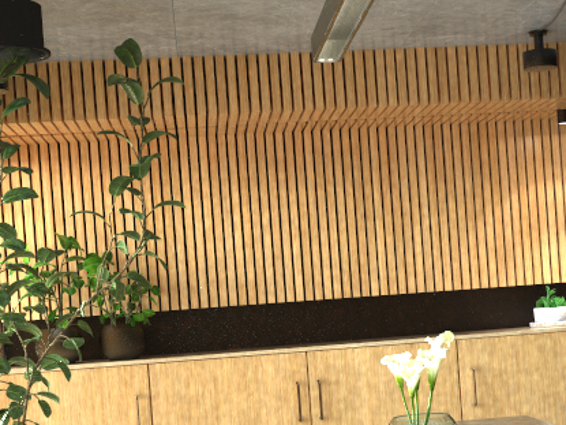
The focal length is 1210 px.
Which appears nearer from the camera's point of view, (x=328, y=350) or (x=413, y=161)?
(x=328, y=350)

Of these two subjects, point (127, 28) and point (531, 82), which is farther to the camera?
point (531, 82)

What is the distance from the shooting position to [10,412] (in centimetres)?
763

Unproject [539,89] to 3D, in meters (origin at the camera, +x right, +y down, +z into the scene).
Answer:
(2.00, -0.96, 9.38)

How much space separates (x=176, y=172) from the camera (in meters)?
10.2

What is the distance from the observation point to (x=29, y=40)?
263 inches

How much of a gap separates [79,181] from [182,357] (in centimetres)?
177

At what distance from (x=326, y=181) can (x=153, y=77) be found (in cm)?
190

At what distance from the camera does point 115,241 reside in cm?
1035

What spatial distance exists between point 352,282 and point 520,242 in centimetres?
151

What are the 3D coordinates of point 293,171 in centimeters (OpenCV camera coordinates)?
(10, -34, 1029)

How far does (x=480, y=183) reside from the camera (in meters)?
10.4

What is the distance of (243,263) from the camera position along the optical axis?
10197 millimetres

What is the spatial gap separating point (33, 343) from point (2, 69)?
13.1ft

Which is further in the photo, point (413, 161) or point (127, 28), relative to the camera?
point (413, 161)

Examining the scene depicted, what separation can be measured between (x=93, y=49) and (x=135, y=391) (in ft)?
8.58

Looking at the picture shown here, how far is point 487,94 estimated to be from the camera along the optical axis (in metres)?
9.29

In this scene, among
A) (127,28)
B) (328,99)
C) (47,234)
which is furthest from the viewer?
(47,234)

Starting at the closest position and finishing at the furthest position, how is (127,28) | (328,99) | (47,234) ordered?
(127,28) < (328,99) < (47,234)

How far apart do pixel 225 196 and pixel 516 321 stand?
2.76 meters

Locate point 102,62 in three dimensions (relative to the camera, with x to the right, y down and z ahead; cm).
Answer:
(-131, -110, 920)

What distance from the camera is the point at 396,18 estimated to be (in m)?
8.28

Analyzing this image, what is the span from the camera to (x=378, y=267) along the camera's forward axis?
10.3 metres
